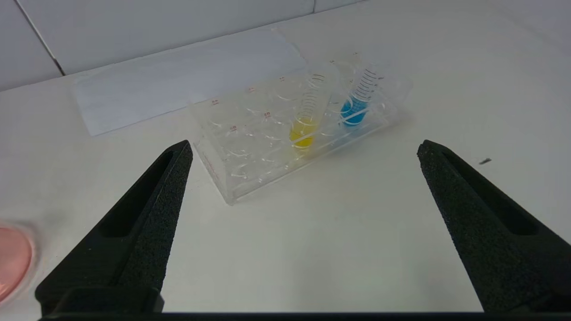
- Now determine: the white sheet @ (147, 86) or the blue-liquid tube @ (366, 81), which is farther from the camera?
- the white sheet
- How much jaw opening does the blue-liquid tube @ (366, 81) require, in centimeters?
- about 2.3 cm
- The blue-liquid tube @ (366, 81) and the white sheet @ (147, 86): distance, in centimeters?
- about 26.8 cm
